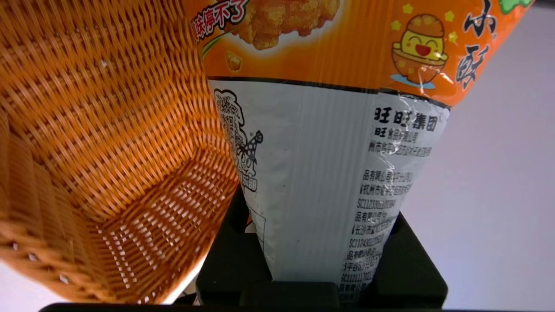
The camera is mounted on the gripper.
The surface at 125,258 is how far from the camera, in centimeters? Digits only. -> 22.3
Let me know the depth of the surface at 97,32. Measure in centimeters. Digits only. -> 18.2
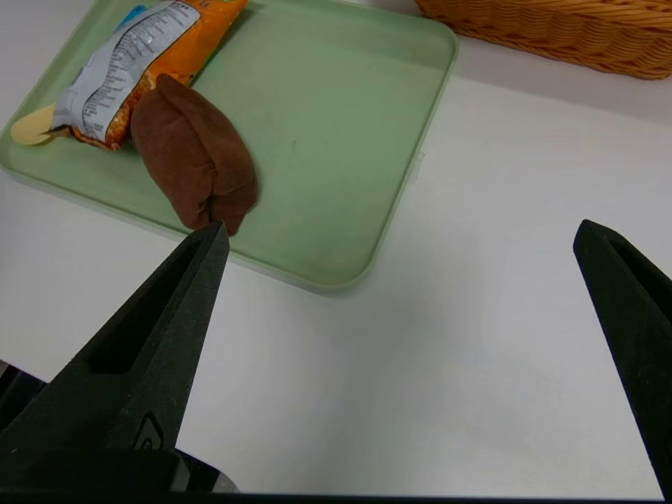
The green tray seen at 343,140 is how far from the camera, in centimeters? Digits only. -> 39.0
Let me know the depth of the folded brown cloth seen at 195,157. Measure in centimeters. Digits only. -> 32.7
